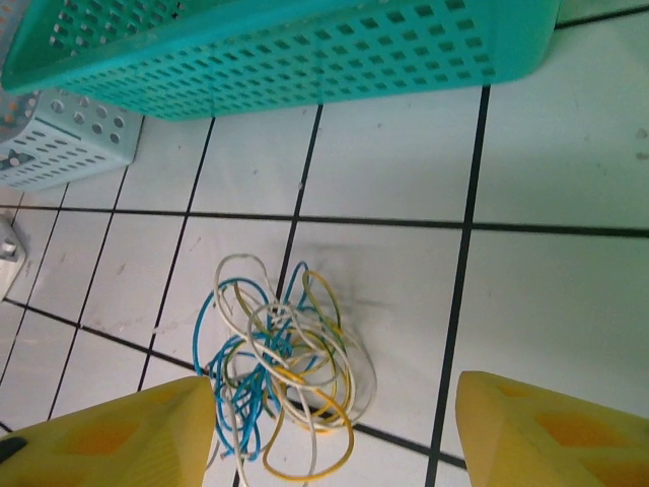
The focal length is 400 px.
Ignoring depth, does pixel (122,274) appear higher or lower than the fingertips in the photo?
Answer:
higher
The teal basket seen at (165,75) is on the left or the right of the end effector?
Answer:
left
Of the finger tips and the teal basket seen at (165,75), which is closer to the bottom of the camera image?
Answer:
the finger tips
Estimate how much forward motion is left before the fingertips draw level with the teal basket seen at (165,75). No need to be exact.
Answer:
7 in
